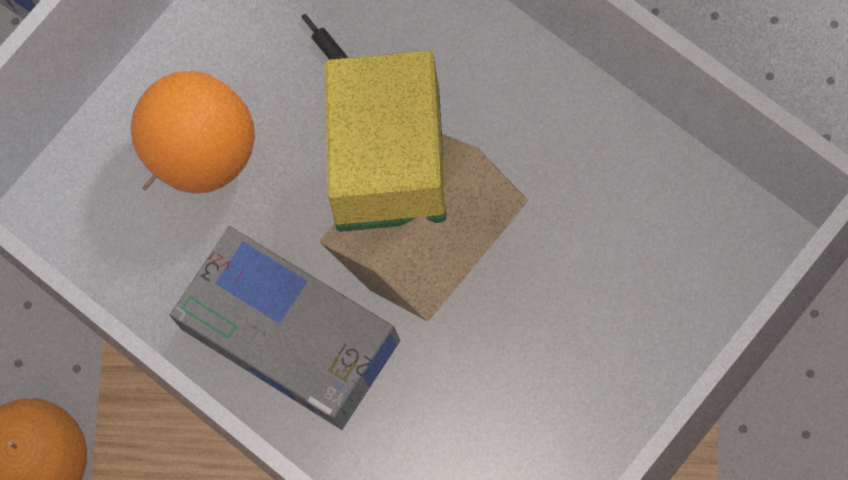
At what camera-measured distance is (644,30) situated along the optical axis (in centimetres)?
120.2

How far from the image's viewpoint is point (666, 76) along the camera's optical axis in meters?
1.24

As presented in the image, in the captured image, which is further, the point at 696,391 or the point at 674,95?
the point at 674,95

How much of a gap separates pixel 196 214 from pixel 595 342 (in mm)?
234

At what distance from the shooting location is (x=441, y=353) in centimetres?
128.3

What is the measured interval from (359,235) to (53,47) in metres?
0.19

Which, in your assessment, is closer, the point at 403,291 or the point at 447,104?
the point at 403,291

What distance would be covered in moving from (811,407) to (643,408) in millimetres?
90

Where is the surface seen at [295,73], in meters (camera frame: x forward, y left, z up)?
(1.334, 0.073, 0.094)

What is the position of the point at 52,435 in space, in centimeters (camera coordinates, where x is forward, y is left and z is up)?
(124.0, 19.6, -10.3)

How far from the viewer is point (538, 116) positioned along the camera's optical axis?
1.31 metres

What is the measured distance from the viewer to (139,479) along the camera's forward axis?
128.3cm

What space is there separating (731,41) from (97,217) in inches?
14.52

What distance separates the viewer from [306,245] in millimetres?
1306

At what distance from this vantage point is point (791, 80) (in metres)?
1.31

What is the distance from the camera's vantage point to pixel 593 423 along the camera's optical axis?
126.6 cm

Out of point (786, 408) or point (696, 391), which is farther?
point (786, 408)
